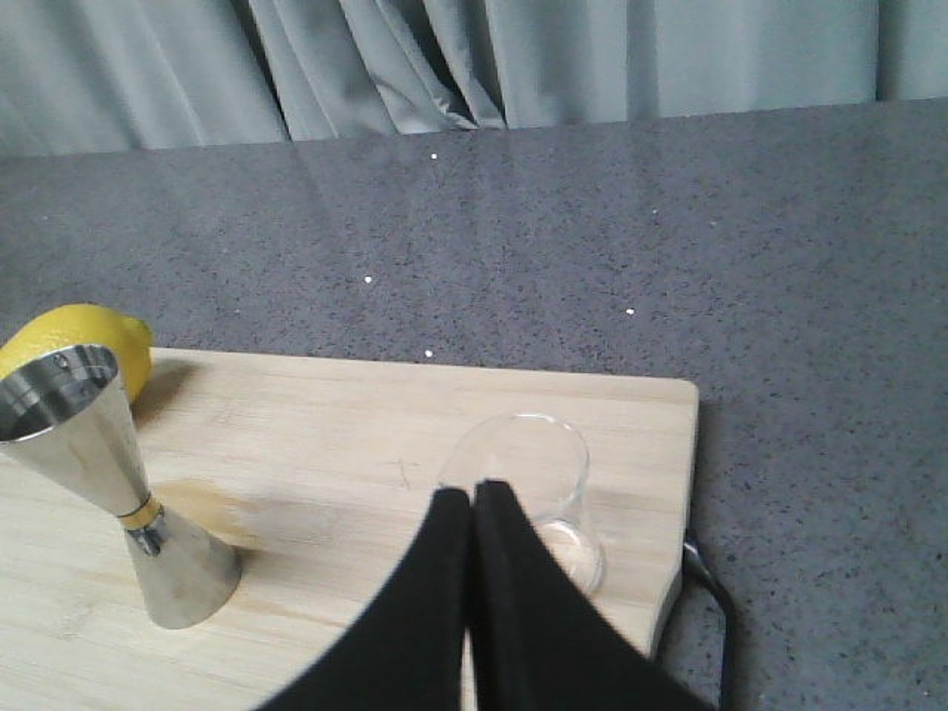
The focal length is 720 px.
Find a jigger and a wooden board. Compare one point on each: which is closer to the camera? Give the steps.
Jigger: pixel (67, 425), depth: about 24.0 cm
Wooden board: pixel (307, 459), depth: about 36.3 cm
Compare the depths: 24.0 < 36.3
Closer: jigger
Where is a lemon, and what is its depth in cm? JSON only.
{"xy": [70, 325], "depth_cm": 38.3}
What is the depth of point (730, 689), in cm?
24.9
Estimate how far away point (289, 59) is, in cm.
68.5
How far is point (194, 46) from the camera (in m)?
0.70
